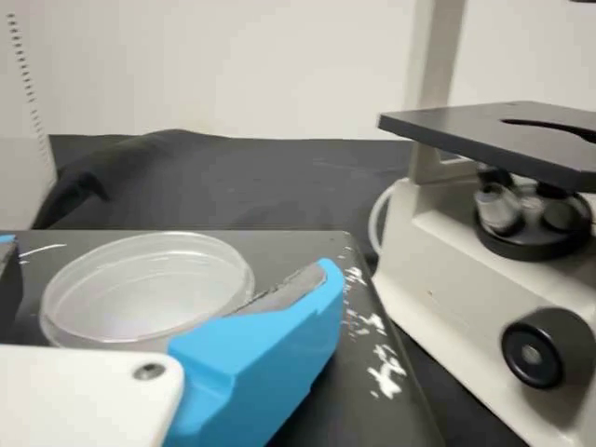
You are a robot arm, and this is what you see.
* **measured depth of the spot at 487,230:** 0.288 metres
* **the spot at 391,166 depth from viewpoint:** 0.792 metres
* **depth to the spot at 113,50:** 0.942 metres
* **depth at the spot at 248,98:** 0.967 metres
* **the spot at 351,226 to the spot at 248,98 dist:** 0.563 metres
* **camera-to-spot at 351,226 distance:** 0.532 metres
